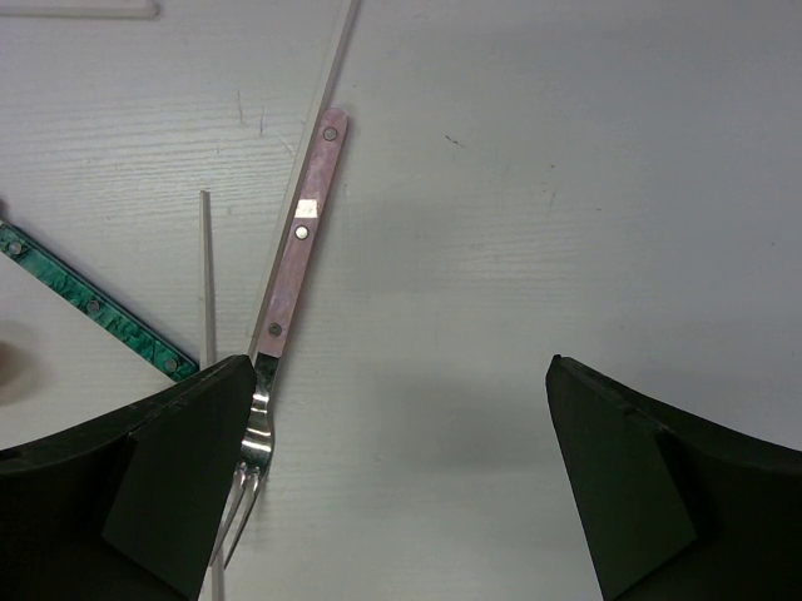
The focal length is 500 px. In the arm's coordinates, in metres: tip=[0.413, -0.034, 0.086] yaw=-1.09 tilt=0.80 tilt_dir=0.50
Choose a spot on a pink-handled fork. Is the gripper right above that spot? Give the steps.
Pink-handled fork: pixel (301, 238)
Going straight down, the gripper lands at: (404, 333)
Gap right in the picture ≈ -0.047 m
Gap up in the picture ≈ 0.044 m
Picture right, in the arm's axes = (cos(yaw), sin(yaw)) = (cos(-1.09), sin(-1.09)) = (0.462, -0.887)
Picture up, in the arm's axes = (-sin(yaw), cos(yaw)) = (0.887, 0.462)
Move = gap right × picture right + gap up × picture up = -0.047 × (0.462, -0.887) + 0.044 × (0.887, 0.462) = (0.017, 0.062) m
New position = tip + move = (0.413, -0.034) + (0.017, 0.062) = (0.430, 0.028) m
Distance to move = √(0.017² + 0.062²) = 0.064 m
Lined up (within 0.02 m)? 0.064 ≥ 0.02, so no
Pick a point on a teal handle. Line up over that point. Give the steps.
Teal handle: pixel (88, 301)
Going straight down, the gripper lands at: (404, 333)
Gap right in the picture ≈ -0.149 m
Gap up in the picture ≈ 0.016 m
Picture right, in the arm's axes = (cos(yaw), sin(yaw)) = (cos(-1.09), sin(-1.09)) = (0.462, -0.887)
Picture up, in the arm's axes = (-sin(yaw), cos(yaw)) = (0.887, 0.462)
Move = gap right × picture right + gap up × picture up = -0.149 × (0.462, -0.887) + 0.016 × (0.887, 0.462) = (-0.055, 0.140) m
New position = tip + move = (0.413, -0.034) + (-0.055, 0.140) = (0.358, 0.106) m
Distance to move = √((-0.055)² + 0.140²) = 0.150 m
Already lined up (within 0.02 m)? 0.150 ≥ 0.02, so no
